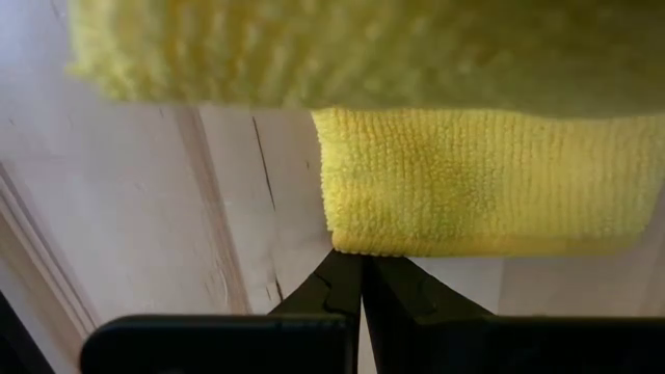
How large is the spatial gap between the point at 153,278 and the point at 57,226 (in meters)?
0.030

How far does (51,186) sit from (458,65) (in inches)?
4.30

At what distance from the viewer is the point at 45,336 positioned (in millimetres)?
118

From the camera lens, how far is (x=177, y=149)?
0.276ft

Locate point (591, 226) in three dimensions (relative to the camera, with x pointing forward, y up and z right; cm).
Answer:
(8.4, -0.9, 6.5)

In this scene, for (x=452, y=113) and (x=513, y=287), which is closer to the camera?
(x=452, y=113)

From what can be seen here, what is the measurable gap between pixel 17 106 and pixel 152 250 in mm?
49

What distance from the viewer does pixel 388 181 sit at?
0.265ft

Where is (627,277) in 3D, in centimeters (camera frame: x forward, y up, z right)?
(9.7, -2.6, 8.5)

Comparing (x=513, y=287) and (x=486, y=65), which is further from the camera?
(x=513, y=287)

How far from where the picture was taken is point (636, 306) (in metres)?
0.102

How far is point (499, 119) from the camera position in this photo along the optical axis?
0.077 metres

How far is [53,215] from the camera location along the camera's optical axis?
0.312 ft

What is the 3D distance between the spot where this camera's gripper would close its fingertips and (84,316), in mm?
98

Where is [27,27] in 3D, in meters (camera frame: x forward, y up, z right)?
(0.076, 0.037, -0.070)

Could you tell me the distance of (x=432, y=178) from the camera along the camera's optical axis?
81 millimetres

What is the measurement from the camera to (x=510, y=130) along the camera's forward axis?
0.077 metres

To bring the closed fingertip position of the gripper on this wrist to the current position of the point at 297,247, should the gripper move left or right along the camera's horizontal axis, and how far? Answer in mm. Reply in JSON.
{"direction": "left", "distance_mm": 21}

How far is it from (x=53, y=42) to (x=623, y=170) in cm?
13.6

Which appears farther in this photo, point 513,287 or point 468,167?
point 513,287

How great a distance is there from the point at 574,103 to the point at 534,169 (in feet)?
0.054

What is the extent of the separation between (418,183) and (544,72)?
0.116ft

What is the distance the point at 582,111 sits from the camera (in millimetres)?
74

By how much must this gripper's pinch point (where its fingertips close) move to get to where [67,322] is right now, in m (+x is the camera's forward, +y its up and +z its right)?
(0.005, -0.027, -0.102)

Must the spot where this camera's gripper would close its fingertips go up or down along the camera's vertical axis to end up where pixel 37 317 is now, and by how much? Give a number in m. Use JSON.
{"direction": "down", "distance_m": 0.025}
